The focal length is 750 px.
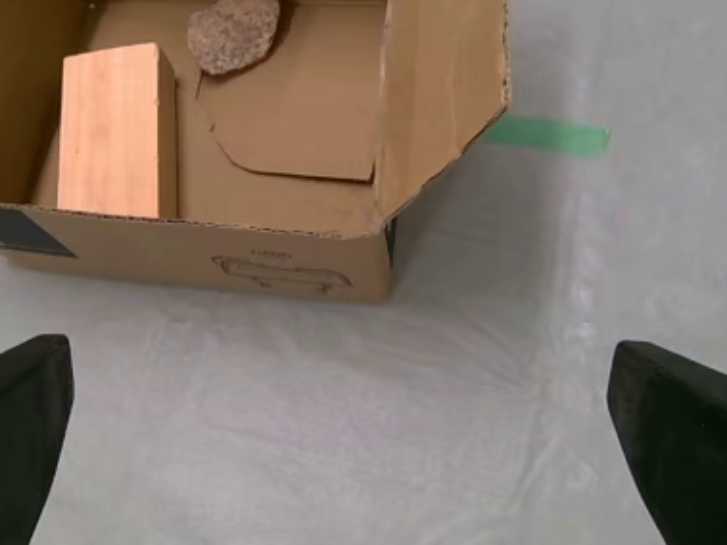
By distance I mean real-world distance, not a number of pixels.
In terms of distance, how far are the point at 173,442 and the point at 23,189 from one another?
0.580ft

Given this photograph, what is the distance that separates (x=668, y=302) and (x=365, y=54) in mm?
214

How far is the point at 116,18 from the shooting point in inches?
18.54

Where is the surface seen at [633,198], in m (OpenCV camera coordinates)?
(0.139, -0.039, 0.406)

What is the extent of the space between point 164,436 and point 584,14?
33.7 cm

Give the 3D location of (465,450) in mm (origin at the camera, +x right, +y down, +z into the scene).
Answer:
(47, 85, 371)

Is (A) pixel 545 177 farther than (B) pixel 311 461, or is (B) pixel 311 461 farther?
(A) pixel 545 177

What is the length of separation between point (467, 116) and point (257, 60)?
22.0 cm

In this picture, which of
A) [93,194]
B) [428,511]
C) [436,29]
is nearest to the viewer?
[436,29]

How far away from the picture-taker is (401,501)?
1.200 feet

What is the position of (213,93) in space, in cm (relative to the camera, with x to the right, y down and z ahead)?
(-9.2, -10.9, 44.3)

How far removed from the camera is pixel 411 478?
0.369 meters

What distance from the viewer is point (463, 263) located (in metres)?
0.401

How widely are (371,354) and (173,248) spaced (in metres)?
0.115

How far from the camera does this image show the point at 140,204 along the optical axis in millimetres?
384

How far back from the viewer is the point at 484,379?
15.01 inches

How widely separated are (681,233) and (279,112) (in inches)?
8.90

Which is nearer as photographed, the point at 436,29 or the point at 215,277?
the point at 436,29

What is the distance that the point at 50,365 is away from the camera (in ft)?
0.309

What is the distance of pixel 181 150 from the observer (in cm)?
43.1

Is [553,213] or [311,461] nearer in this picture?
[311,461]

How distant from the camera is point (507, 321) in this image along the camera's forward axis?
1.279ft

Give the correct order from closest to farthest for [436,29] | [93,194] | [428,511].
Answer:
[436,29] → [428,511] → [93,194]
